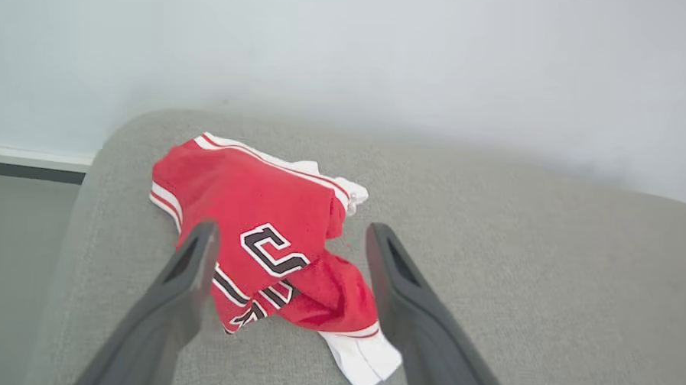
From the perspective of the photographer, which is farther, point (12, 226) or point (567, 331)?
point (12, 226)

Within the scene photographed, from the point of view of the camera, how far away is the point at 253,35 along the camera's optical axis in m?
0.440

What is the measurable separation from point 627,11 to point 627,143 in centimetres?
24.6

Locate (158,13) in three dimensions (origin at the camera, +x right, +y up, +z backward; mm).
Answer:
(-210, 205, -406)

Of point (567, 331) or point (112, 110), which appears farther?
point (112, 110)

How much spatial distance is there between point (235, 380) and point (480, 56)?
1.488ft

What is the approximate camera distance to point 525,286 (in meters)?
0.386

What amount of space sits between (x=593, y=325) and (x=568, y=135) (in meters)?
0.320

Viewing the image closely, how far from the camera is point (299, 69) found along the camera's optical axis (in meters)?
0.482

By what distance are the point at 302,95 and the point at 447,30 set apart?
0.633 feet

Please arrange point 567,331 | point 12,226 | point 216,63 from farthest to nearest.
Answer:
point 12,226 > point 216,63 > point 567,331

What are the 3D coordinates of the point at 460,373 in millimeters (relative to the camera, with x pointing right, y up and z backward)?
(21, -32, -67)

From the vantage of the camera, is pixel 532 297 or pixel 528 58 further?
pixel 528 58

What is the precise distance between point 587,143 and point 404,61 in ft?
1.119

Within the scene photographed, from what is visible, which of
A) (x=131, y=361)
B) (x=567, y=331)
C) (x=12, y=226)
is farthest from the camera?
(x=12, y=226)

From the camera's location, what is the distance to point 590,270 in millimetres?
434

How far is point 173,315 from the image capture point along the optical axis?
0.074 metres

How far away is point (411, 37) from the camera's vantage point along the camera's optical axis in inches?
18.16

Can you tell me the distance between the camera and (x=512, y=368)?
1.059 ft

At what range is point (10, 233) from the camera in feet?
1.740

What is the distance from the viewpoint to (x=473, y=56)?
0.485 meters

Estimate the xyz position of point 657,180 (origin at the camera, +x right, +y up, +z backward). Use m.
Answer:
(0.552, 0.020, -0.708)

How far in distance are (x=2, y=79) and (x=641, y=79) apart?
2.781 feet
